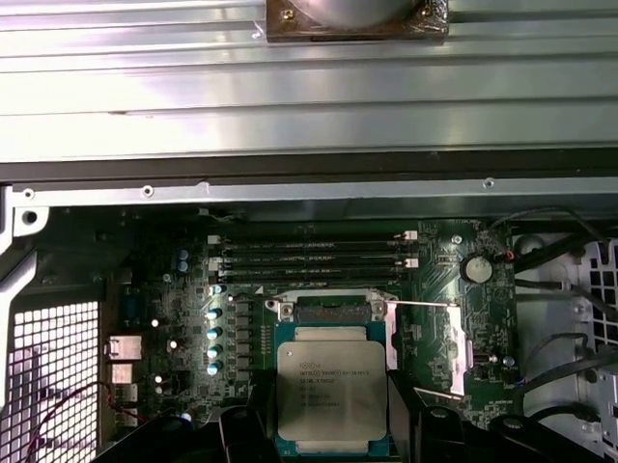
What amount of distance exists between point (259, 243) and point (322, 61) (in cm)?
17.2

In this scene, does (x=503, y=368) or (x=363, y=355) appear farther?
(x=503, y=368)

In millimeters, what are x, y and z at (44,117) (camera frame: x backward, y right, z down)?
(-339, -237, -107)

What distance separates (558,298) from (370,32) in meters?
0.275

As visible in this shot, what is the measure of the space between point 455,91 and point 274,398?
297 millimetres

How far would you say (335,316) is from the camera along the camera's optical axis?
29.2 centimetres

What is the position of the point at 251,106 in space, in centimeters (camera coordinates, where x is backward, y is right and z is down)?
(-33.5, -5.0, -11.4)

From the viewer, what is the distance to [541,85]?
32.6 centimetres

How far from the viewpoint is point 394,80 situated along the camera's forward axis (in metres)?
0.333

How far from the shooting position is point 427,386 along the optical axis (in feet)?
0.958

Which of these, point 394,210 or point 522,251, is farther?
point 522,251

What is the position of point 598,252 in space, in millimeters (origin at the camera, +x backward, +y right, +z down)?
(-291, 223, 12)

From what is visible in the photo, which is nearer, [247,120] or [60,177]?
[60,177]

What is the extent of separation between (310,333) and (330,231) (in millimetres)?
148

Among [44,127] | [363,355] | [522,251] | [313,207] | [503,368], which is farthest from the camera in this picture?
[44,127]

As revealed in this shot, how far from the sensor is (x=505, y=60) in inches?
12.94

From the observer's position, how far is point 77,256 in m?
0.206

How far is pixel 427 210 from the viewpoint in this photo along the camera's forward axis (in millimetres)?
271

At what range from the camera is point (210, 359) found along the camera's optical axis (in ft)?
0.972

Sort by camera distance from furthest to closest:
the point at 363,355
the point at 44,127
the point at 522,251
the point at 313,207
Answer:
the point at 44,127 → the point at 522,251 → the point at 313,207 → the point at 363,355

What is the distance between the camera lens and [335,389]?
152mm

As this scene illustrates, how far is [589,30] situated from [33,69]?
1.617ft

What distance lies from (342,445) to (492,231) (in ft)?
0.708
